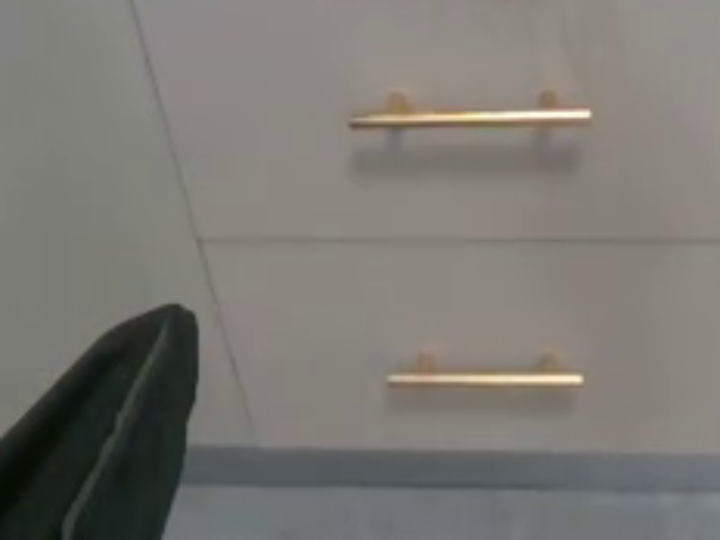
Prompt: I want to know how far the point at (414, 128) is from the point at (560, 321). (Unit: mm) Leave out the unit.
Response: 198

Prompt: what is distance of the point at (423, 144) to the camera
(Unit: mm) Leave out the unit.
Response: 672

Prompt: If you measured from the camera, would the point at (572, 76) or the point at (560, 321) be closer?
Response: point at (572, 76)

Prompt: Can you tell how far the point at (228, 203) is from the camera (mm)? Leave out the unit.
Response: 726

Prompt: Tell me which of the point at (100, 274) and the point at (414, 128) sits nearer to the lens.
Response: point at (414, 128)

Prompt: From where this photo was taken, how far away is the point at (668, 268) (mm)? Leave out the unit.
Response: 716

